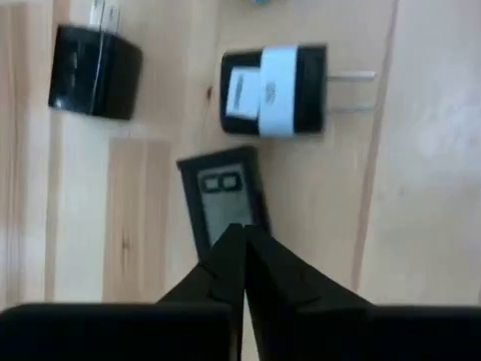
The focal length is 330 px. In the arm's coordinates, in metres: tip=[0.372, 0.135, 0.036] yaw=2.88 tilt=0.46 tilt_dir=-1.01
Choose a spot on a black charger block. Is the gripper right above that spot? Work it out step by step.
Black charger block: pixel (96, 58)
Where the gripper would land: (269, 217)
Offset right in the picture ≈ -0.072 m
Offset up in the picture ≈ 0.071 m
Picture right, in the arm's axes = (cos(yaw), sin(yaw)) = (cos(2.88), sin(2.88)) = (-0.966, 0.259)
Picture up, in the arm's axes = (-sin(yaw), cos(yaw)) = (-0.259, -0.966)
Move = offset right * picture right + offset up * picture up = -0.072 * (-0.966, 0.259) + 0.071 * (-0.259, -0.966) = (0.051, -0.087) m
New position = tip + move = (0.372, 0.135) + (0.051, -0.087) = (0.423, 0.048) m
Distance to move = sqrt(0.051^2 + (-0.087)^2) = 0.101 m
Lined up (within 0.02 m)? 0.101 >= 0.02, so no
